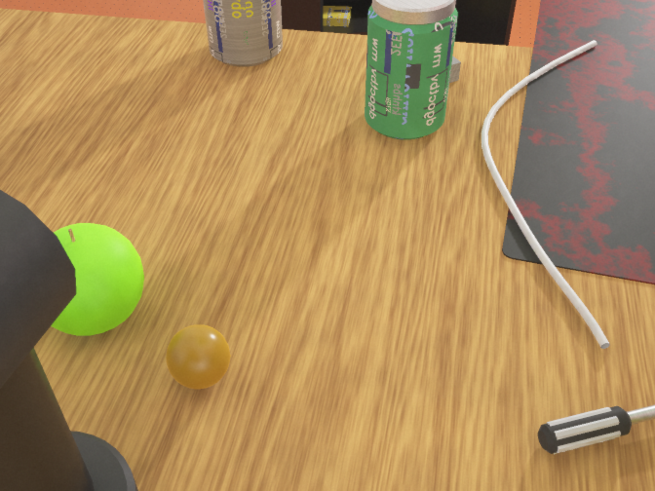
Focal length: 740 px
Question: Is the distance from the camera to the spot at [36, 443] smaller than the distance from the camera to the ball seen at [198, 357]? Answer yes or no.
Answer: yes

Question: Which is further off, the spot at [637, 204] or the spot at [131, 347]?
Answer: That's the spot at [637, 204].

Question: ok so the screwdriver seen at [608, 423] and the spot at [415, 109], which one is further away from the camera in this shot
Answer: Probably the spot at [415, 109].

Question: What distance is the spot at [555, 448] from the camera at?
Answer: Somewhere near 454 mm.

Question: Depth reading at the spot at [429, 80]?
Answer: Its depth is about 661 mm.

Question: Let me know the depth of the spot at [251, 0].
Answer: Maybe 754 mm.

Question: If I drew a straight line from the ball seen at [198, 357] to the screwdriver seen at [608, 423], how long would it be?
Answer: Looks like 257 mm.

